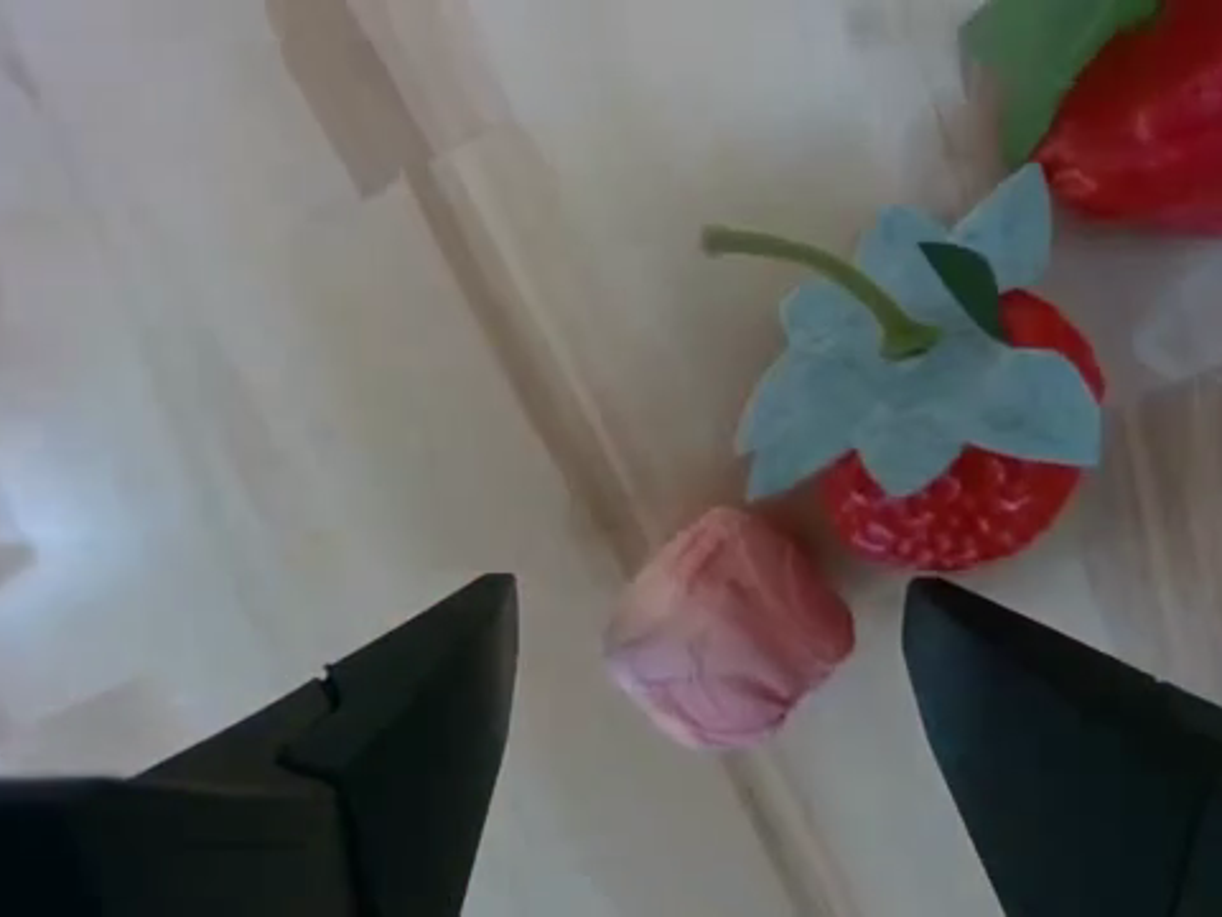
> Would the small pink fruit make it through a 1.6 centimetres-wide passage?
Nope.
> From where this photo was taken, how far away is the green leaf cap? (Unit: cm) Number only.
8.1
> Please report the distance between the lens and the small pink fruit. (Unit: cm) Number only.
9.9
